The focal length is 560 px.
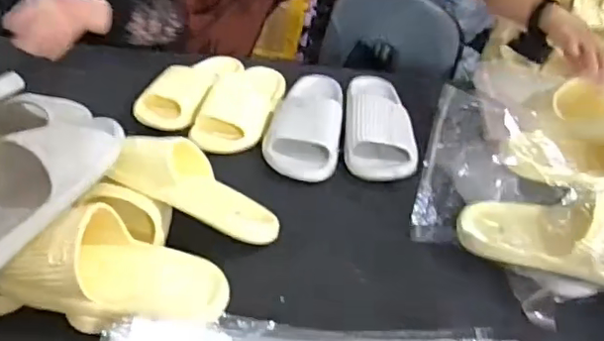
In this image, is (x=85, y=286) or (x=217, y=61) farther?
(x=217, y=61)

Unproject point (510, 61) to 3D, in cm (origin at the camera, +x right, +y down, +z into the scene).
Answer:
(48.0, -25.0, 129.6)

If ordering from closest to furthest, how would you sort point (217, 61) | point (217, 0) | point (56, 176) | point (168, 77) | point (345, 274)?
1. point (56, 176)
2. point (345, 274)
3. point (168, 77)
4. point (217, 61)
5. point (217, 0)

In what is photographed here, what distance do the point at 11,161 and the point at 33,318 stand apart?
0.170 meters

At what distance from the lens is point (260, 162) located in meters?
0.853

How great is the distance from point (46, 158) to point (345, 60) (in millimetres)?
1103

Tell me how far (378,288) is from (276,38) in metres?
1.869

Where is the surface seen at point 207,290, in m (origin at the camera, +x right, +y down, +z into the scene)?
(-0.099, 0.126, 0.589)

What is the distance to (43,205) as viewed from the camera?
59.1cm

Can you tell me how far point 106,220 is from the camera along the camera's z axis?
60.1 centimetres

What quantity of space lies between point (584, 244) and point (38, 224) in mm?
588

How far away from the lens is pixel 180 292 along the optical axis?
0.583 metres

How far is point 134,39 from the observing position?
3.345ft

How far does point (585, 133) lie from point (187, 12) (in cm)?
109.9

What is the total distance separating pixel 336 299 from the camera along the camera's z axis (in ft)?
2.212

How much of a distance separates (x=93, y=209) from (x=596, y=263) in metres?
0.548

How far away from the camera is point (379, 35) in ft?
4.983

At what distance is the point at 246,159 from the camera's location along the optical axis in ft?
2.811

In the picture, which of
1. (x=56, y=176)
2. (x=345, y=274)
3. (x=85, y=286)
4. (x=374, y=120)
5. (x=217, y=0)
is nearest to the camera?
(x=85, y=286)

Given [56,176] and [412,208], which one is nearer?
[56,176]

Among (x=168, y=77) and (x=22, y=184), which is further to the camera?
(x=168, y=77)

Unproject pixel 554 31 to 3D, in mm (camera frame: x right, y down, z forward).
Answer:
(379, -208, 842)

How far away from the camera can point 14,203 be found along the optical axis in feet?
1.999
